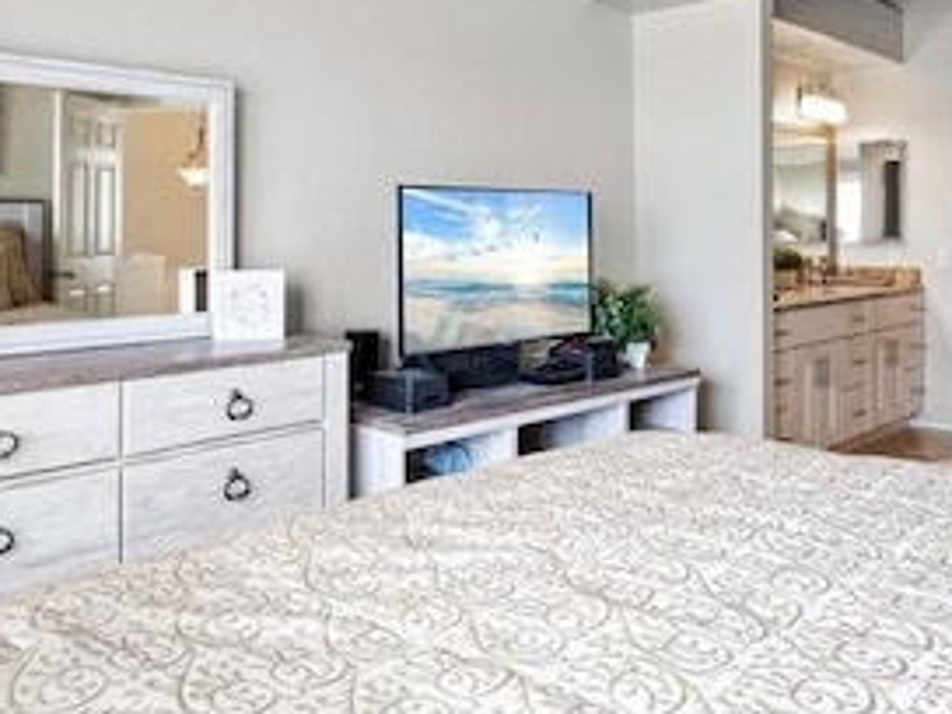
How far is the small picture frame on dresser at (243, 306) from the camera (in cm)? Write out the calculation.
Edge pixels: (208, 306), (287, 306)
Actual size: about 23.7 cm
Size in pixels = 287 - 208 = 79 px
Focal length: about 930 px
Depth = focal length * actual size / size in pixels = 930 * 23.7 / 79 = 279.0 cm
